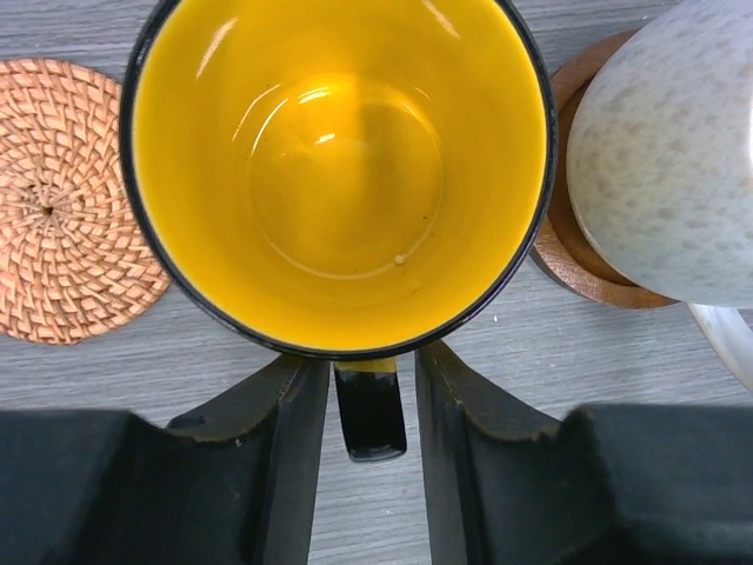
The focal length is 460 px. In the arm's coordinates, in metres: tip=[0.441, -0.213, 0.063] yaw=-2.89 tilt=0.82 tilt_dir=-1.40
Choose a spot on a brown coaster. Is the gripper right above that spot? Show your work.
Brown coaster: pixel (562, 252)
Spot straight below the gripper: (369, 336)
Offset right in the image ≈ 0.079 m
Offset up in the image ≈ 0.028 m
Image right, in the arm's axes = (cos(yaw), sin(yaw)) = (cos(-2.89), sin(-2.89)) = (-0.969, -0.249)
Image up, in the arm's axes = (-sin(yaw), cos(yaw)) = (0.249, -0.969)
Move = offset right × image right + offset up × image up = 0.079 × (-0.969, -0.249) + 0.028 × (0.249, -0.969) = (-0.070, -0.047) m
New position = tip + move = (0.441, -0.213) + (-0.070, -0.047) = (0.371, -0.260) m
Distance to move = √((-0.070)² + (-0.047)²) = 0.084 m
Lined up (within 0.02 m)? 0.084 ≥ 0.02, so no
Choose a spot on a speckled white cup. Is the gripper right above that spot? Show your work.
Speckled white cup: pixel (660, 147)
Spot straight below the gripper: (369, 336)
Offset right in the image ≈ 0.070 m
Offset up in the image ≈ 0.054 m
Image right, in the arm's axes = (cos(yaw), sin(yaw)) = (cos(-2.89), sin(-2.89)) = (-0.969, -0.249)
Image up, in the arm's axes = (-sin(yaw), cos(yaw)) = (0.249, -0.969)
Move = offset right × image right + offset up × image up = 0.070 × (-0.969, -0.249) + 0.054 × (0.249, -0.969) = (-0.054, -0.070) m
New position = tip + move = (0.441, -0.213) + (-0.054, -0.070) = (0.387, -0.283) m
Distance to move = √((-0.054)² + (-0.070)²) = 0.088 m
Lined up (within 0.02 m)? 0.088 ≥ 0.02, so no
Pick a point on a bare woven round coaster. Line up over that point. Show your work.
Bare woven round coaster: pixel (82, 273)
Spot straight below the gripper: (369, 336)
Offset right in the image ≈ -0.109 m
Offset up in the image ≈ 0.019 m
Image right, in the arm's axes = (cos(yaw), sin(yaw)) = (cos(-2.89), sin(-2.89)) = (-0.969, -0.249)
Image up, in the arm's axes = (-sin(yaw), cos(yaw)) = (0.249, -0.969)
Move = offset right × image right + offset up × image up = -0.109 × (-0.969, -0.249) + 0.019 × (0.249, -0.969) = (0.110, 0.009) m
New position = tip + move = (0.441, -0.213) + (0.110, 0.009) = (0.551, -0.204) m
Distance to move = √(0.110² + 0.009²) = 0.110 m
Lined up before moving (within 0.02 m)? 0.110 ≥ 0.02, so no
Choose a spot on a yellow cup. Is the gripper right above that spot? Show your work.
Yellow cup: pixel (338, 161)
Spot straight below the gripper: (369, 336)
Offset right in the image ≈ -0.011 m
Offset up in the image ≈ 0.059 m
Image right, in the arm's axes = (cos(yaw), sin(yaw)) = (cos(-2.89), sin(-2.89)) = (-0.969, -0.249)
Image up, in the arm's axes = (-sin(yaw), cos(yaw)) = (0.249, -0.969)
Move = offset right × image right + offset up × image up = -0.011 × (-0.969, -0.249) + 0.059 × (0.249, -0.969) = (0.025, -0.054) m
New position = tip + move = (0.441, -0.213) + (0.025, -0.054) = (0.466, -0.267) m
Distance to move = √(0.025² + (-0.054)²) = 0.060 m
Lined up (within 0.02 m)? 0.060 ≥ 0.02, so no
